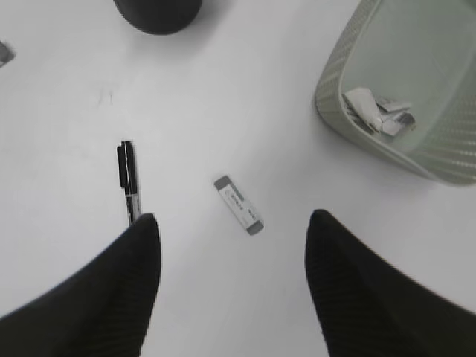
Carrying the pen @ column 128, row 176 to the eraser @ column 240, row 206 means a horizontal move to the right in the frame.
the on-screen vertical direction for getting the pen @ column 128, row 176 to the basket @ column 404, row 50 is up
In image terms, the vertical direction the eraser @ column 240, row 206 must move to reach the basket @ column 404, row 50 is up.
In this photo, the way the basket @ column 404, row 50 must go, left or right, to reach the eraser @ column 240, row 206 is left.
